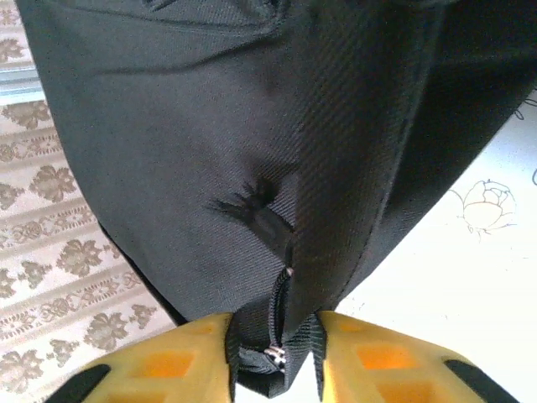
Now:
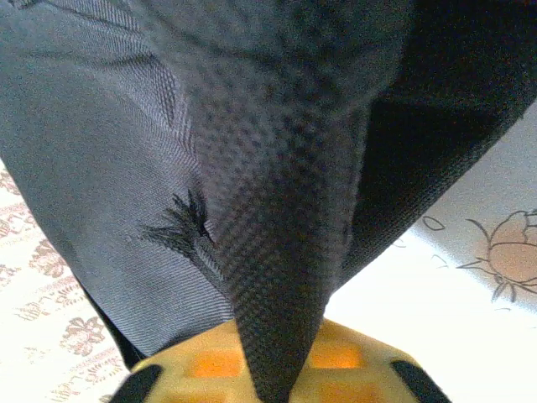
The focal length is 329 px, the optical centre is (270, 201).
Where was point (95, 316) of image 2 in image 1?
[118, 313]
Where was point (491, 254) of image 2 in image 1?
[464, 212]
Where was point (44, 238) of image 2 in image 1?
[71, 239]
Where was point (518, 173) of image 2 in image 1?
[477, 157]
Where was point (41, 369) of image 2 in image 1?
[69, 361]
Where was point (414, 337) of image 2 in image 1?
[416, 283]
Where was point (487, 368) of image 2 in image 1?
[466, 295]
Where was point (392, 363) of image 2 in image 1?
on the gripper
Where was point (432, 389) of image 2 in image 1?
on the gripper
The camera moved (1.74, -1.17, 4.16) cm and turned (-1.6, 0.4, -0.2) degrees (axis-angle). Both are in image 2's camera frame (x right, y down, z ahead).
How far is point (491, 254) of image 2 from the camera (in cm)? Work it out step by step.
Same point in image 1: (464, 212)
Lens distortion: small
Without the rotation = (464, 212) rotated by (1.6, -0.4, 0.2) degrees = (461, 203)
Disparity in y = 203 − 254 = -51 px
Pixels from centre = 203 − 201 = 2 px
Depth = (focal length × move down − pixels from centre × move ahead) ÷ disparity = (329 × (-1.17) − 2 × 4.16) ÷ (-51) = (-384.93 − 8.32) ÷ (-51) = -393.25 ÷ (-51) = 7.7 cm
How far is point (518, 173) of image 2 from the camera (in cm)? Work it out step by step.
Same point in image 1: (477, 157)
Lens distortion: small
Without the rotation = (477, 157) rotated by (1.6, -0.4, 0.2) degrees = (475, 149)
Disparity in x = 475 − 518 = -43 px
Pixels from centre = 475 − 270 = 205 px
Depth = (focal length × move right − pixels from centre × move ahead) ÷ disparity = (329 × 1.74 − 205 × 4.16) ÷ (-43) = (572.46 − 852.8) ÷ (-43) = -280.34 ÷ (-43) = 6.5 cm
